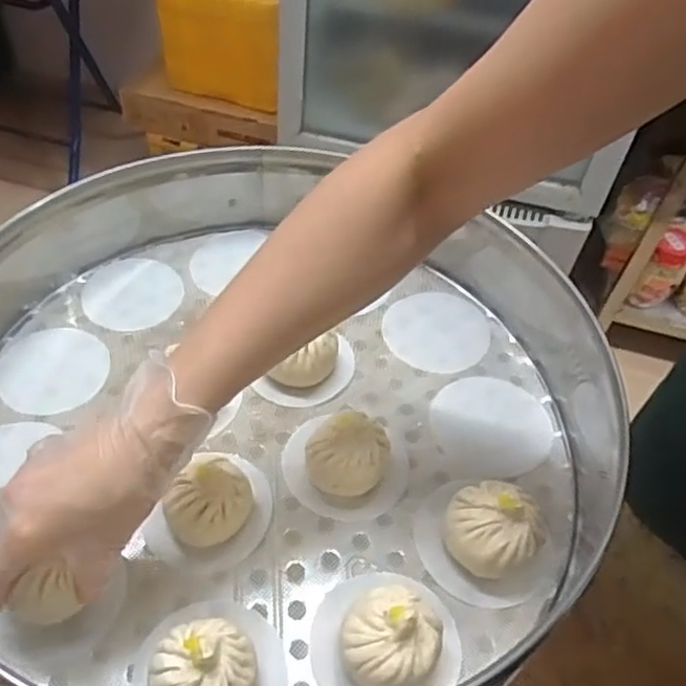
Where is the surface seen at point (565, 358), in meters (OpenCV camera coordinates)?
(0.200, 0.015, 0.621)

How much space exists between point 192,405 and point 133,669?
191mm

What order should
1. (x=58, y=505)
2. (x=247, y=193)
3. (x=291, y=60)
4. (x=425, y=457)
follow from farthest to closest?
(x=291, y=60) > (x=247, y=193) > (x=425, y=457) > (x=58, y=505)

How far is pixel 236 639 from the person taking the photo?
0.378 meters

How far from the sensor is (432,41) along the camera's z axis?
3.935 feet

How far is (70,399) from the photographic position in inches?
21.14

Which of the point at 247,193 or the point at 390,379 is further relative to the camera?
the point at 247,193

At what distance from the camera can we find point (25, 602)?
0.377 metres

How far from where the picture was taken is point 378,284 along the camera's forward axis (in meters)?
0.387

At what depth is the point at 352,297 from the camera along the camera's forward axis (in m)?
0.380

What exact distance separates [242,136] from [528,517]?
1.286m

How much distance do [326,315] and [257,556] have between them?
7.79 inches

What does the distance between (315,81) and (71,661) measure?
1092 mm

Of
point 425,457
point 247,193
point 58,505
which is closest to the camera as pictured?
point 58,505

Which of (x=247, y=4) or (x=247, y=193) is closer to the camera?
(x=247, y=193)

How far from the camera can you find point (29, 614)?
38.5cm

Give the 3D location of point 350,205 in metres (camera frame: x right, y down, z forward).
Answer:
(0.003, -0.074, 0.359)

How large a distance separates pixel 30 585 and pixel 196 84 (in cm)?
141.7

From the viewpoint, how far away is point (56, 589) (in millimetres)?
381

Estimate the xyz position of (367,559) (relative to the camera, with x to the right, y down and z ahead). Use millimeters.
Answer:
(17, 156, 471)

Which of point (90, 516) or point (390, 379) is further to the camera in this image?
point (390, 379)

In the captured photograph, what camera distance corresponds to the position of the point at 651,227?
53.62 inches

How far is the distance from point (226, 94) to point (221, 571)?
138.8 centimetres
